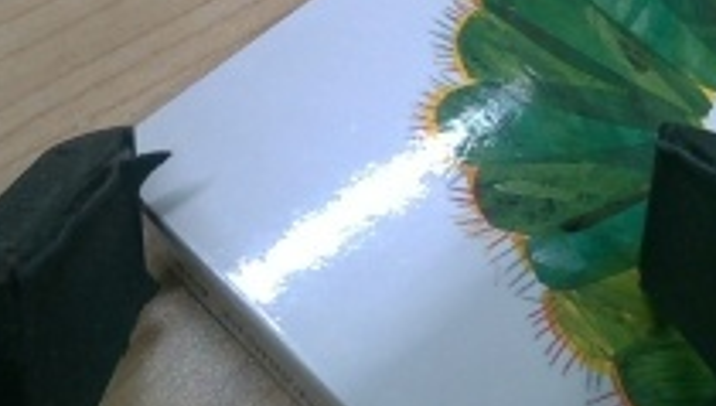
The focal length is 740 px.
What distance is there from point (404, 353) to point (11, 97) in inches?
3.19

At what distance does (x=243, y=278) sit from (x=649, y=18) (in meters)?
0.084

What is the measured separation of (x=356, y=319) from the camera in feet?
0.288

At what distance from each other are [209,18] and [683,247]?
90 millimetres

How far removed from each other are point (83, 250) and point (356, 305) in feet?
0.104

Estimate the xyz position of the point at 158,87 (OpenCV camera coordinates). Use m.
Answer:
(-0.035, -0.020, 0.128)

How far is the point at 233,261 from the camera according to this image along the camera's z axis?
0.290 ft

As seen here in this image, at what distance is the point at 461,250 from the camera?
94mm

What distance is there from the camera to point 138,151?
0.304 feet

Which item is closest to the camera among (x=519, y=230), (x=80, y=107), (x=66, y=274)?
(x=66, y=274)

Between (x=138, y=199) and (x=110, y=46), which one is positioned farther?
(x=110, y=46)

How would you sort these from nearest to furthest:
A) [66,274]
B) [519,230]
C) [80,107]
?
1. [66,274]
2. [519,230]
3. [80,107]

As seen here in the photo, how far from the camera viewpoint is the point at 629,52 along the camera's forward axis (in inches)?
4.68

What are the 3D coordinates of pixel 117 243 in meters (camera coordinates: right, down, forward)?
(-0.027, 0.005, 0.083)

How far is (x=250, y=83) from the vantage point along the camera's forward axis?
0.101m

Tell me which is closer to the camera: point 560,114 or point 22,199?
point 22,199

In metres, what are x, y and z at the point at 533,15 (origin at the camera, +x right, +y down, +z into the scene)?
(0.029, -0.031, 0.120)

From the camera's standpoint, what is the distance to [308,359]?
85mm

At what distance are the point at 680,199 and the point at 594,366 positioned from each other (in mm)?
22

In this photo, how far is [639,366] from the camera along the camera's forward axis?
0.302ft

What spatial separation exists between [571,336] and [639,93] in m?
0.043

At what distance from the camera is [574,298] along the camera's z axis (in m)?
0.094
